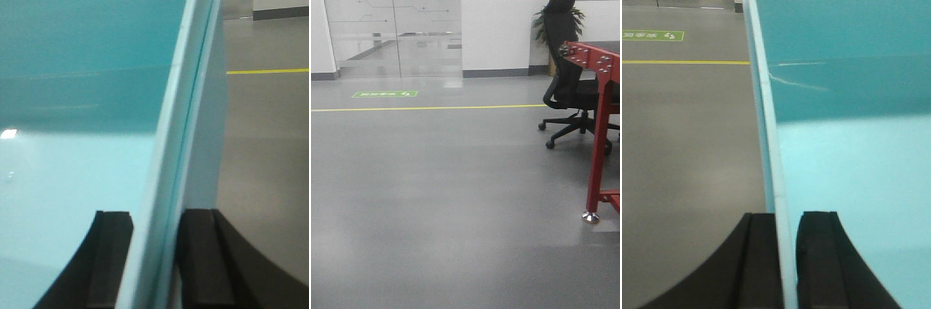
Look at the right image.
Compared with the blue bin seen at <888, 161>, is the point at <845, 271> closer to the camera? Yes.
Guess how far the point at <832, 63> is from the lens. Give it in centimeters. That's 24.9 centimeters.
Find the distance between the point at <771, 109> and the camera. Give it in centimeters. 13.3 centimeters from the camera.
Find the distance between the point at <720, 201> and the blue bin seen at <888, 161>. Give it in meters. Straight line: 1.159 meters.
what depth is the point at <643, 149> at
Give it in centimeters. Around 162.1 centimeters.
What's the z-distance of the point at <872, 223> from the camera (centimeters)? 20.6 centimeters or so.
